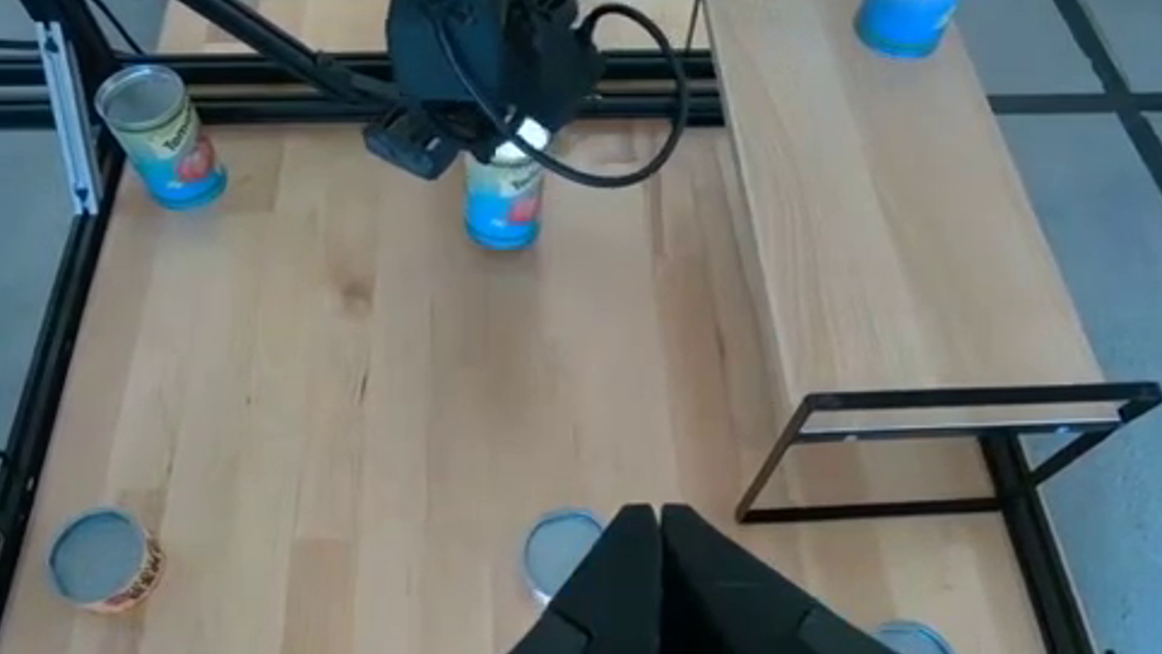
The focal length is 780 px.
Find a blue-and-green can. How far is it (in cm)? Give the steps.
Location: (913, 32)
Opposite edges: (857, 19), (949, 19)
Size in pixels = 949 - 857 = 92 px
Real size ≈ 6.5 cm
Distance = focal length · real size / size in pixels = 780 · 6.5 / 92 = 55.1 cm
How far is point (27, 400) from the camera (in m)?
0.593
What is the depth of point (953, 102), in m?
0.573
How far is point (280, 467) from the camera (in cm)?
57.9
